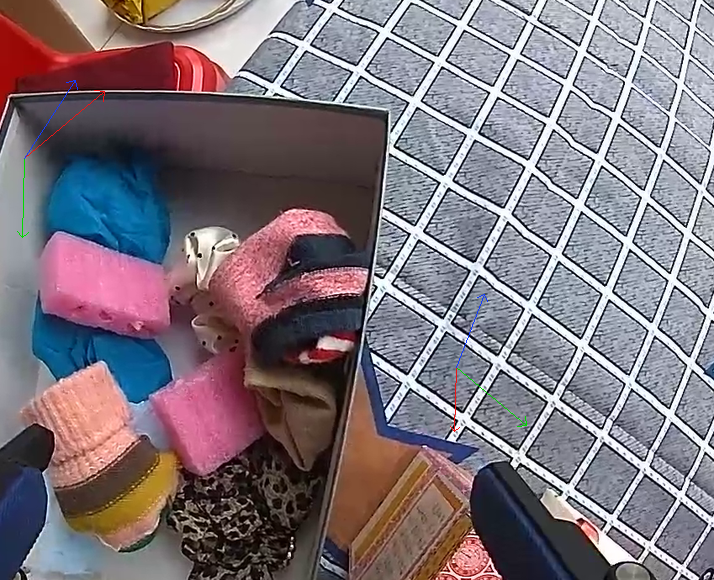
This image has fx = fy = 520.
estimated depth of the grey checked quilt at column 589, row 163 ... 13 in.
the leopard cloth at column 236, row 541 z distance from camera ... 10 in.
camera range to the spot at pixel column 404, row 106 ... 13 in.
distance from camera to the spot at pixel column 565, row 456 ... 12 in.
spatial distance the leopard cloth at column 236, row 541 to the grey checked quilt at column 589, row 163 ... 13 in.
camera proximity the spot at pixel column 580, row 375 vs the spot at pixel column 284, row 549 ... The spot at pixel column 284, row 549.
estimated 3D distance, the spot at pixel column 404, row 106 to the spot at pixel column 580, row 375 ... 8 in.
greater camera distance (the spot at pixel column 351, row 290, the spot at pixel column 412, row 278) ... The spot at pixel column 412, row 278.
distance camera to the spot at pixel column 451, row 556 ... 6 in.
